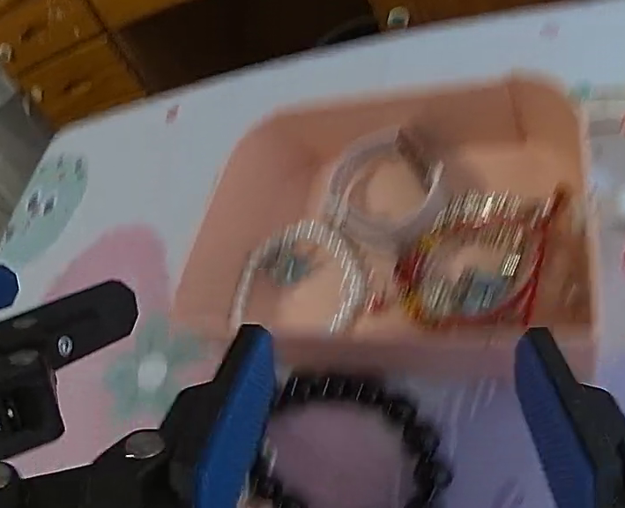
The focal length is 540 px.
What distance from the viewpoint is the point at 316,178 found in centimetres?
31.2

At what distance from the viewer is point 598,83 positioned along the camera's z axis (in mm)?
268

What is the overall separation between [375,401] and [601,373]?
0.093m

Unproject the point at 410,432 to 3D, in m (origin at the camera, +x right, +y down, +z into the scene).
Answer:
(0.036, 0.070, 0.201)

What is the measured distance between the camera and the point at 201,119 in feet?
1.330

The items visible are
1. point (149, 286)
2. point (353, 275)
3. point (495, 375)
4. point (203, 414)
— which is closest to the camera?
point (203, 414)

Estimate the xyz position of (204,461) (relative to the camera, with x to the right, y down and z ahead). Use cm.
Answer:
(-1.7, 3.2, 7.9)

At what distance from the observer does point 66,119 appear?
3.827 ft

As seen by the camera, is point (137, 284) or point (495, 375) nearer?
point (495, 375)

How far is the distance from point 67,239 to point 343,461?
28.7 centimetres

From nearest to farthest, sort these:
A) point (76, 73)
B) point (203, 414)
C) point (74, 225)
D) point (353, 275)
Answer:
point (203, 414)
point (353, 275)
point (74, 225)
point (76, 73)

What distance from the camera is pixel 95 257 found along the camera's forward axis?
14.45 inches

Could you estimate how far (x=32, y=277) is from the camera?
0.389 m

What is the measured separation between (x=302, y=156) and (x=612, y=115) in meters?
0.176

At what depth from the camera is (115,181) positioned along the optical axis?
40.8 centimetres

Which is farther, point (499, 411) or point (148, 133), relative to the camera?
point (148, 133)

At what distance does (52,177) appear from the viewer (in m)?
0.463

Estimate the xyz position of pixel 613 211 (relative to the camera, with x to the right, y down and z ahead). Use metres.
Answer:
(0.121, -0.016, 0.195)

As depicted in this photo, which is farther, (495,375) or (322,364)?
(322,364)

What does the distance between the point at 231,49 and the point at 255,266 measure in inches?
42.62

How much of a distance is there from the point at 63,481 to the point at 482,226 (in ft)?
0.698

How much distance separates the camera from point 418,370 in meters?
0.209

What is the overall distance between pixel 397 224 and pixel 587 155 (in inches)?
3.68
